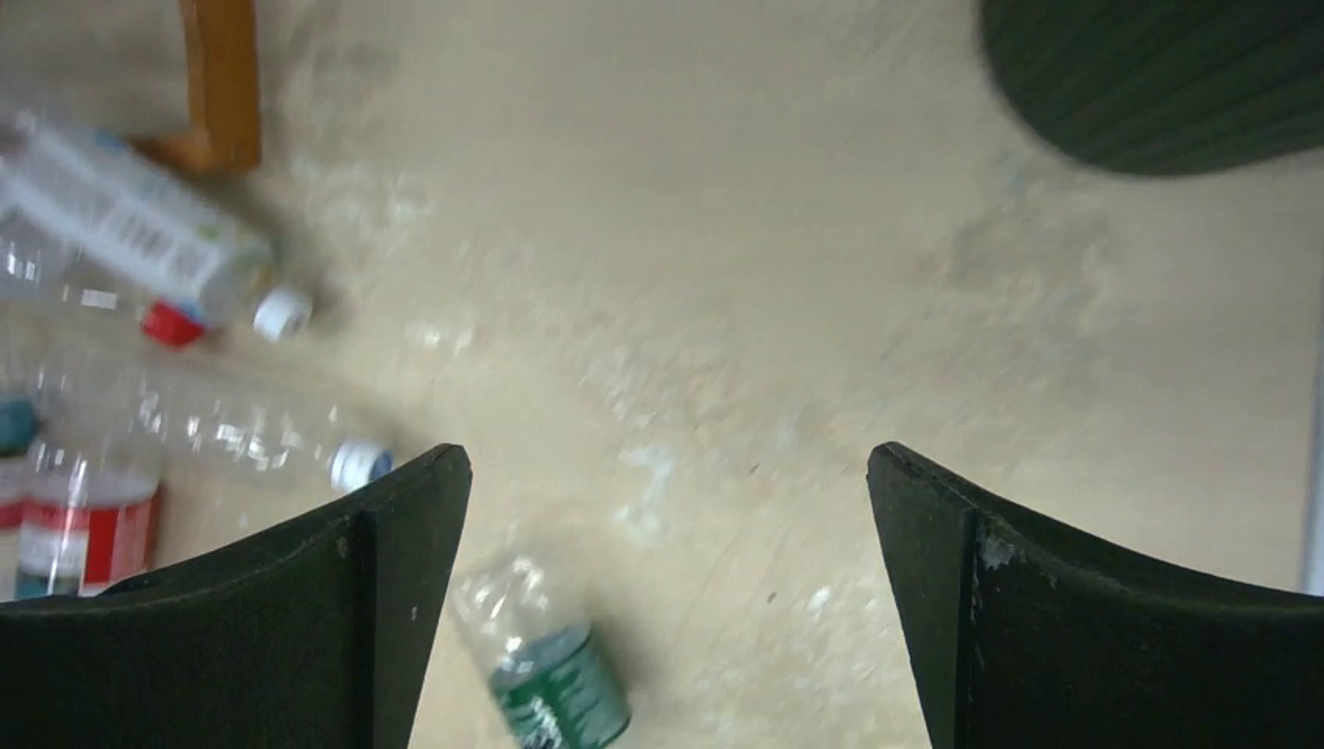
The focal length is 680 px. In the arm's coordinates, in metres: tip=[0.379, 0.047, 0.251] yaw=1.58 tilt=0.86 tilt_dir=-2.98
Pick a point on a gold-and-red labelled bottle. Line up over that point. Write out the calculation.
Gold-and-red labelled bottle: at (94, 476)
Where the gripper would land: (744, 389)
Gap right in the picture ≈ -0.384 m
Gap up in the picture ≈ -0.050 m
Picture right, in the arm's axes = (cos(yaw), sin(yaw)) = (cos(1.58), sin(1.58)) = (-0.009, 1.000)
Picture up, in the arm's axes = (-sin(yaw), cos(yaw)) = (-1.000, -0.009)
Move = gap right × picture right + gap up × picture up = -0.384 × (-0.009, 1.000) + (-0.050) × (-1.000, -0.009) = (0.053, -0.384) m
Goal = tip + move = (0.379, 0.047) + (0.053, -0.384) = (0.432, -0.337) m
Distance to move = √(0.053² + (-0.384)²) = 0.388 m
Lined up already (within 0.02 m)? 0.388 ≥ 0.02, so no
